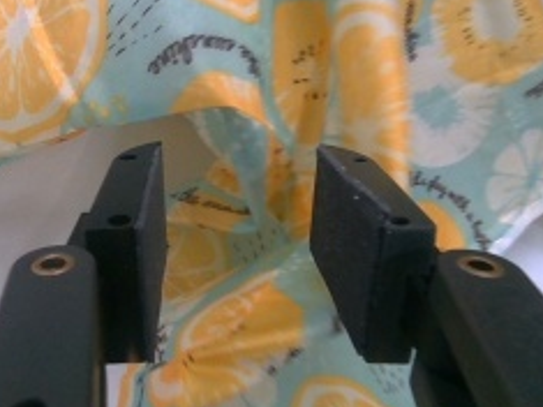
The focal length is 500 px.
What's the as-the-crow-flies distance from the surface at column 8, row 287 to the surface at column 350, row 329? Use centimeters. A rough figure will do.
6 centimeters
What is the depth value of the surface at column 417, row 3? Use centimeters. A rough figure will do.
20 centimeters
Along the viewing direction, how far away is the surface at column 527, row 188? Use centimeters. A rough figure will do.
21 centimeters
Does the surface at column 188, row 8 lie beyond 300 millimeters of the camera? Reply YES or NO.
NO
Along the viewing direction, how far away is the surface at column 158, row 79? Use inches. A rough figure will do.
5 inches
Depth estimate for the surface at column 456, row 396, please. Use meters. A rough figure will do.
0.08 meters
